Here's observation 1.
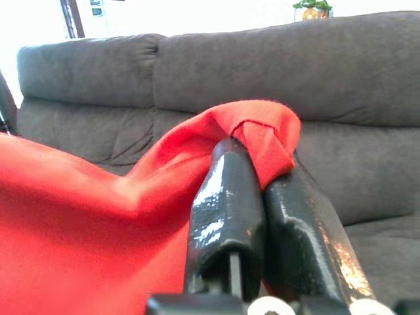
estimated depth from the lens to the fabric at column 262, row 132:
66mm
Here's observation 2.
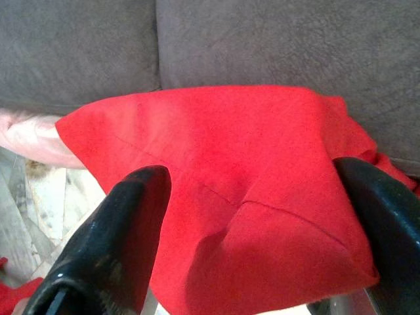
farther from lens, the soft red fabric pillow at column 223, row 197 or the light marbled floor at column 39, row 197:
the light marbled floor
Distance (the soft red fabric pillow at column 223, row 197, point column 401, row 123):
164mm
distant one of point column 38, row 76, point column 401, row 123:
point column 38, row 76
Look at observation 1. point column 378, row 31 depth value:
488mm
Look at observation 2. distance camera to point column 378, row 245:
66mm
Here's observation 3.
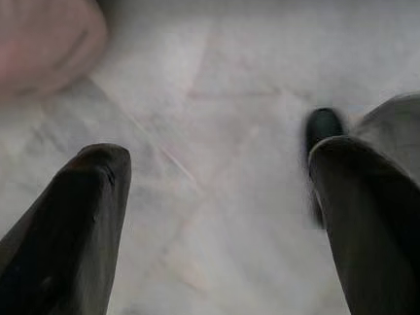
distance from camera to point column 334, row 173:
91mm
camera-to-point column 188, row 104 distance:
647mm
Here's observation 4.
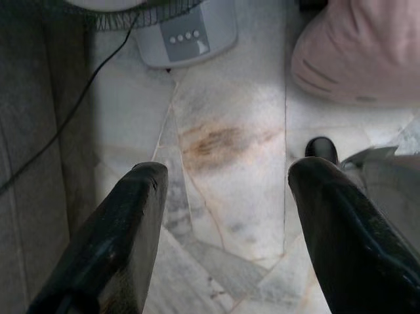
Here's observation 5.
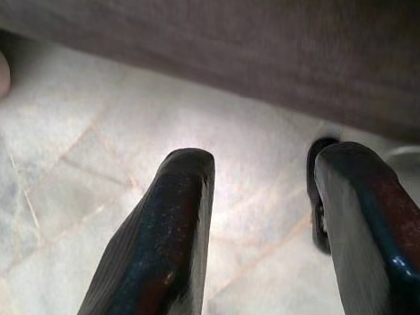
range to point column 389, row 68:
212mm
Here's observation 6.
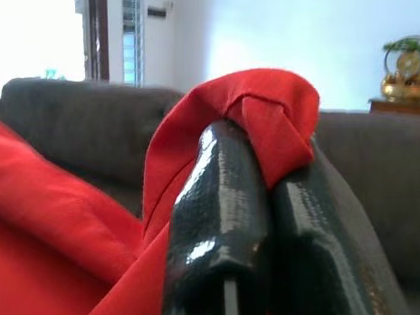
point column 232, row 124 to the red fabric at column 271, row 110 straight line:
12mm
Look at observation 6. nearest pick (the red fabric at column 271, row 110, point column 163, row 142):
the red fabric at column 271, row 110
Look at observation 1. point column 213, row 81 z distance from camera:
643mm
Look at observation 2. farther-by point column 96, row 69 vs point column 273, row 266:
252mm
